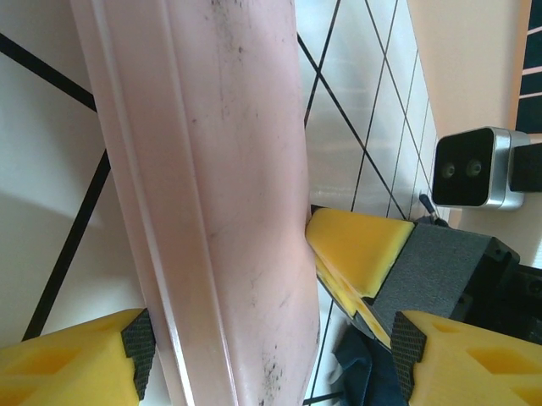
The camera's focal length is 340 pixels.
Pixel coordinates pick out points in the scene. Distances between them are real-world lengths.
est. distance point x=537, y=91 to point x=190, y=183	60 centimetres
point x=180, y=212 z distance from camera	8 centimetres
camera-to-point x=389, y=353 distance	27 centimetres
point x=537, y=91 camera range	48 centimetres
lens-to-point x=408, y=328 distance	9 centimetres
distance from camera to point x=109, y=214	10 centimetres
